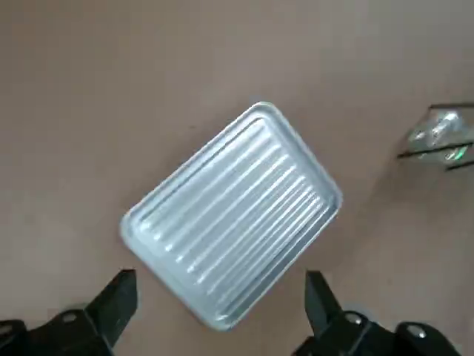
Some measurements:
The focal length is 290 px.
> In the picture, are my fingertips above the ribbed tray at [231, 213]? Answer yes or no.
No.
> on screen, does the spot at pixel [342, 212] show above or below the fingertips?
Above.
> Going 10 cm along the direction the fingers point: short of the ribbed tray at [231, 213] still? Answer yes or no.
Yes.
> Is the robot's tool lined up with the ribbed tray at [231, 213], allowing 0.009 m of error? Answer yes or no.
No.
